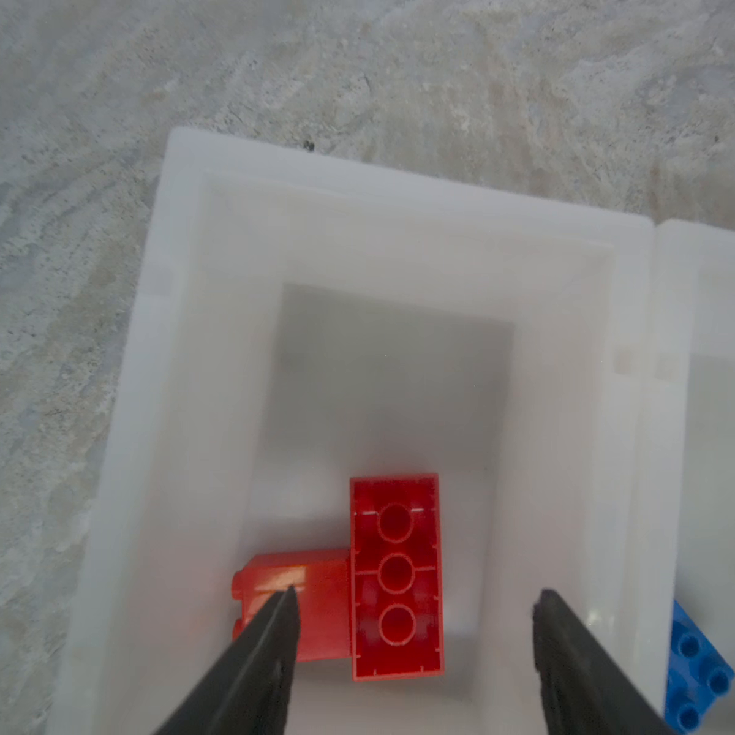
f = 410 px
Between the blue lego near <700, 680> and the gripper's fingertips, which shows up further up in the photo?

In the photo, the gripper's fingertips appear further up.

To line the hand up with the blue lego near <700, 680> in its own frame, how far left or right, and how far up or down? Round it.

The alignment correction needed for the blue lego near <700, 680> in the gripper frame is 10 cm right and 7 cm down.

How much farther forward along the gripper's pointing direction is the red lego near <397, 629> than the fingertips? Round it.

Estimated 3 cm.

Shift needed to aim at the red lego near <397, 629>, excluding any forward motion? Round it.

1 cm left and 5 cm down should do it.

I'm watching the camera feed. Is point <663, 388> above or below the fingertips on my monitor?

Point <663, 388> appears above the fingertips in the 2D image.

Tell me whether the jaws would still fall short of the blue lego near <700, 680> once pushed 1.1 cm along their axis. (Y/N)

Y.

